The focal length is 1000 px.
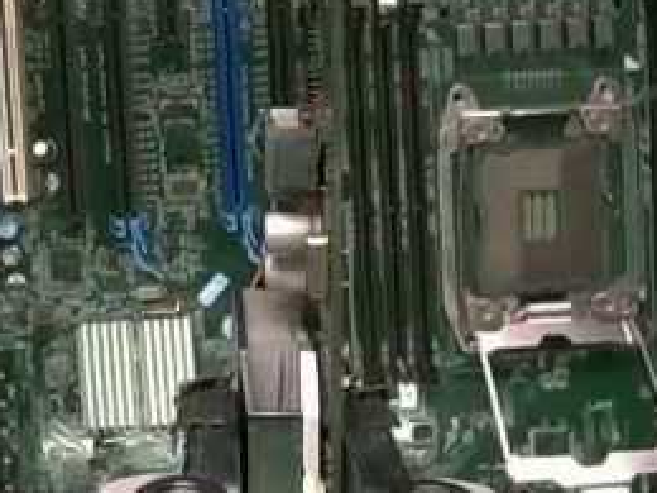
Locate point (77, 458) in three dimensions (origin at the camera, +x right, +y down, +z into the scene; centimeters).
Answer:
(-9.8, 8.2, 39.0)

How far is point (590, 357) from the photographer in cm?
40.7

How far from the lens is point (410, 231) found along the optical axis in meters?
0.387

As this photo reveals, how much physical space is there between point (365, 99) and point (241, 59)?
0.162 feet

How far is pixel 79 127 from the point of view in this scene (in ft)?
1.206

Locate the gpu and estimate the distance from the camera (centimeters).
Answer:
(279, 441), 14.0 centimeters

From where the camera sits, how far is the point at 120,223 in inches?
14.45

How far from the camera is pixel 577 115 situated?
38.5 cm

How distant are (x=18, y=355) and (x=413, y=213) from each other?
0.161 meters

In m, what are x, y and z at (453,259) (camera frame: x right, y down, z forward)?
(0.047, 0.004, 0.392)

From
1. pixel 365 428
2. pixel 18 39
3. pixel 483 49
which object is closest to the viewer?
pixel 365 428

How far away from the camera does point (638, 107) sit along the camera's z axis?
1.282 feet

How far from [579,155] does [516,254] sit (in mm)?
45

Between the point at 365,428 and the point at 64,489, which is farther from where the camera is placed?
the point at 64,489

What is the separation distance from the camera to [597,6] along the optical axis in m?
0.382

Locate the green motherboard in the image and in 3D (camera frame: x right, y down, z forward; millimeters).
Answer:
(155, 137), at (-66, -41, 373)

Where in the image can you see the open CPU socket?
(531, 221)

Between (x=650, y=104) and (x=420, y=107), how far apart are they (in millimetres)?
89

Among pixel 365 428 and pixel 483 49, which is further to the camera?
pixel 483 49

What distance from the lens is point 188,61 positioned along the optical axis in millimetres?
369
